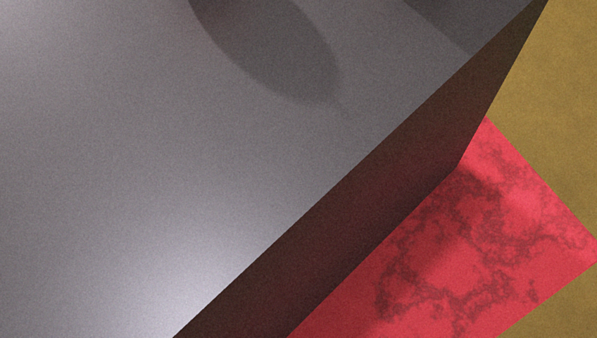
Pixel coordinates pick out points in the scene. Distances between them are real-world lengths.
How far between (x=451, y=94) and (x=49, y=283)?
312 millimetres

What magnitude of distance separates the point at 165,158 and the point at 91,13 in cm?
13.2

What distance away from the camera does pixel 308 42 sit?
47.2 centimetres

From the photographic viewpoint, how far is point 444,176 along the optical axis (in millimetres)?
809

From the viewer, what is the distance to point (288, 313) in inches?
25.29

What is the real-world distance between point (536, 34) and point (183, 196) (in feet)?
4.94

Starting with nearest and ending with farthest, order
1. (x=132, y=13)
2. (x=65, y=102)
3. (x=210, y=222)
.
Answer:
(x=210, y=222)
(x=65, y=102)
(x=132, y=13)

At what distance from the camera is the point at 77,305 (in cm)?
39.5

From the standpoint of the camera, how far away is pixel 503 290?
77.1 centimetres

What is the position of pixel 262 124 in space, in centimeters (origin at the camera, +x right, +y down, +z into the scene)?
(-2.4, -3.0, 44.5)

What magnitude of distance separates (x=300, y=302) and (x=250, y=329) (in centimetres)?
10.8

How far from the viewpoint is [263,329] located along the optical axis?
1.965ft

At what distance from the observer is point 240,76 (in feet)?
1.51

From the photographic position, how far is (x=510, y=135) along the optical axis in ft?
5.23

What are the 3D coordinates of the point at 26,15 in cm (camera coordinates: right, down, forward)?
(-19.6, -11.1, 48.0)

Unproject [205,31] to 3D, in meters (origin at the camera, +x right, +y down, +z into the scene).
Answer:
(-0.067, -0.098, 0.475)

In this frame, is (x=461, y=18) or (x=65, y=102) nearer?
(x=65, y=102)

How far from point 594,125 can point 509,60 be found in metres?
1.14

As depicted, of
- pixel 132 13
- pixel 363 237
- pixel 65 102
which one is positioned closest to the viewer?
pixel 65 102

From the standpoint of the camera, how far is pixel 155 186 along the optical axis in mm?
426

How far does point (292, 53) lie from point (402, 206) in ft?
0.99

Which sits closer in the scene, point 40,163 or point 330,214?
point 40,163
